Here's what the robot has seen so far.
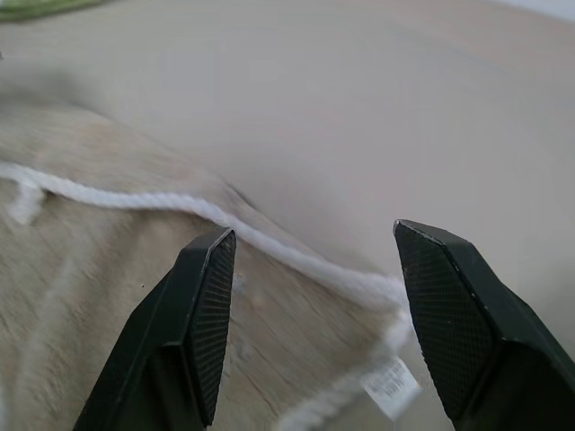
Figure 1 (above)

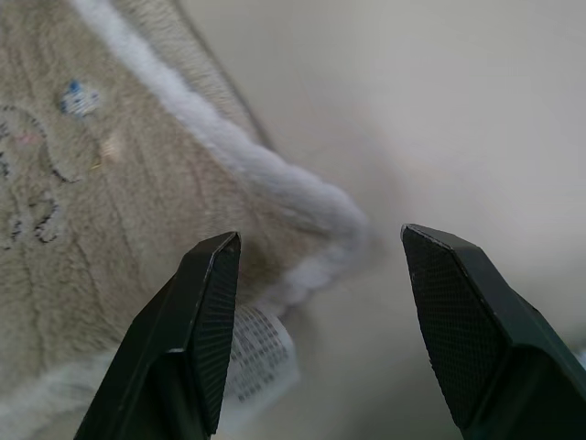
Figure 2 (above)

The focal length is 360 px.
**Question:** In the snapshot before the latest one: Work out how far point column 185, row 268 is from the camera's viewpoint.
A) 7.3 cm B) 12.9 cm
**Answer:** A)

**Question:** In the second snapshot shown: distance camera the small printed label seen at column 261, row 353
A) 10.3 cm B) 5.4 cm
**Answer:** A)

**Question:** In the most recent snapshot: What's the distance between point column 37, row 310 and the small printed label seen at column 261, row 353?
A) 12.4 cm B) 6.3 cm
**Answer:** B)

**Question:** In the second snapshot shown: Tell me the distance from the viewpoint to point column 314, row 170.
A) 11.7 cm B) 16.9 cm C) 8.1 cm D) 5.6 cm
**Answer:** A)

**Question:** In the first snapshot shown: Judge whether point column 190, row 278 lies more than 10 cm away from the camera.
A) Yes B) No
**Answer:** B)

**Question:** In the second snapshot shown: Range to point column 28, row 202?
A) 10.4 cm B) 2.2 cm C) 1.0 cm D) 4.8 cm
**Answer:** A)

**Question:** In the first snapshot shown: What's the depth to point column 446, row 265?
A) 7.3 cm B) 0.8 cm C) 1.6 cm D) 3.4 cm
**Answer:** A)

